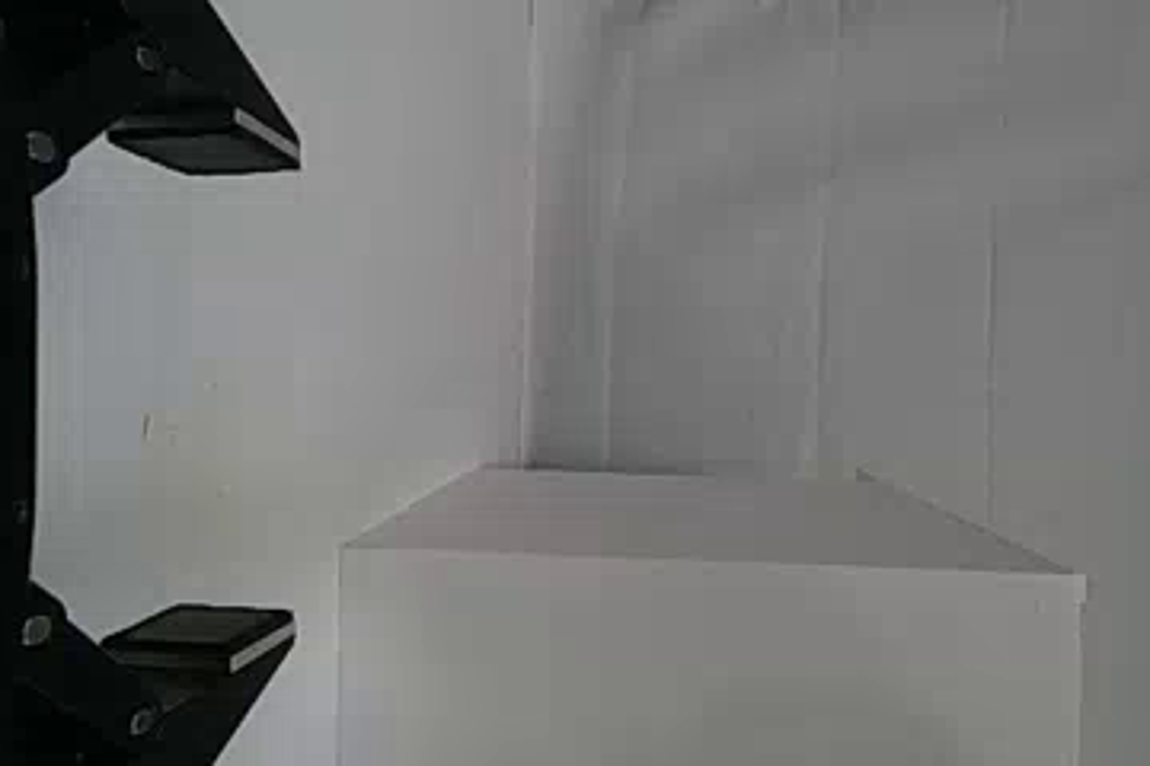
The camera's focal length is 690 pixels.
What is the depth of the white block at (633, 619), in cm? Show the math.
True size ≈ 39.8 cm
Edges: (343, 619), (1078, 619)
Size in pixels = 1078 - 343 = 735 px
Distance = focal length * true size / size in pixels = 690 * 39.8 / 735 = 37.4 cm
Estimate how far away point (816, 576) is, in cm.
37.1
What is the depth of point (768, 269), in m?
0.946
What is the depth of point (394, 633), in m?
0.382
